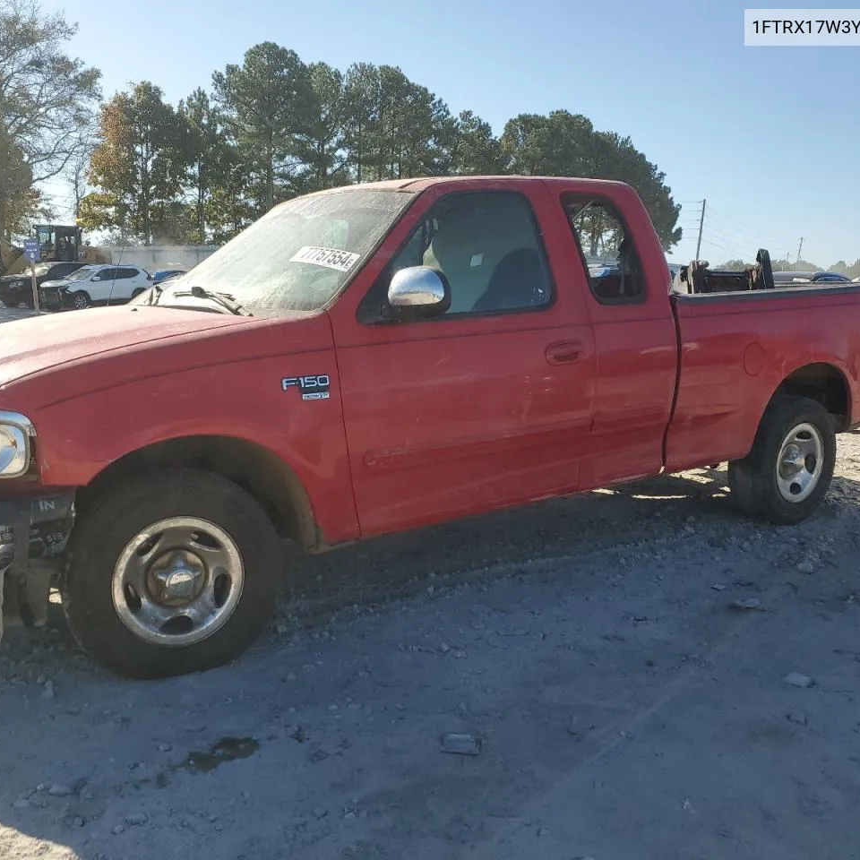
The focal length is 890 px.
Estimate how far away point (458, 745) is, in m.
3.11
